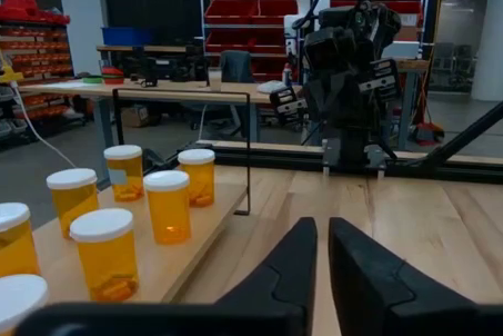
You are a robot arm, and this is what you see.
distance, fingertips to the round white cap at pixel (103,225) (centimeters) = 22.7
